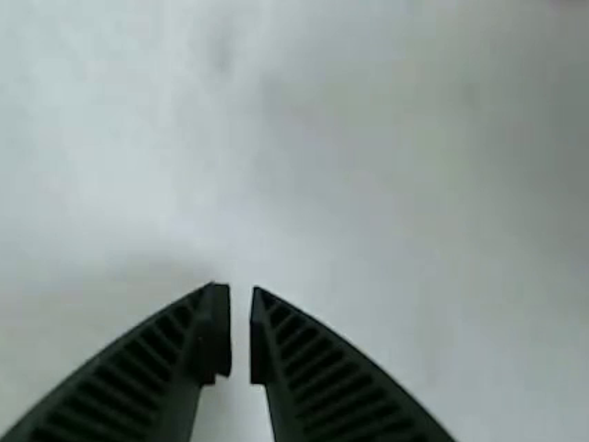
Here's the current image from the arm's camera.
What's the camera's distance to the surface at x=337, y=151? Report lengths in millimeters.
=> 146 millimeters
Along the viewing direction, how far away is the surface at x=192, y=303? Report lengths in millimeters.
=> 125 millimeters
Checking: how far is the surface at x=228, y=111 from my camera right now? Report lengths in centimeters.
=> 14.8 centimeters
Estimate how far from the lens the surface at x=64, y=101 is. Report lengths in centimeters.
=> 15.1 centimeters
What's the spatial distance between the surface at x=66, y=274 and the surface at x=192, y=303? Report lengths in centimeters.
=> 4.0 centimeters
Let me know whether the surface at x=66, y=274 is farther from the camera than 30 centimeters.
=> no
